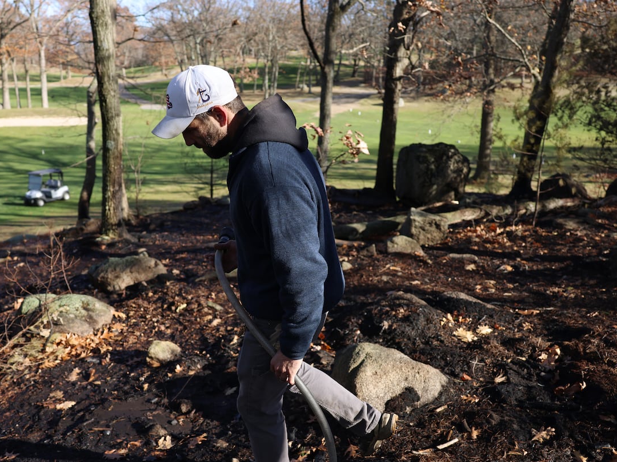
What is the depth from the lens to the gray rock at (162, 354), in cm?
483.2
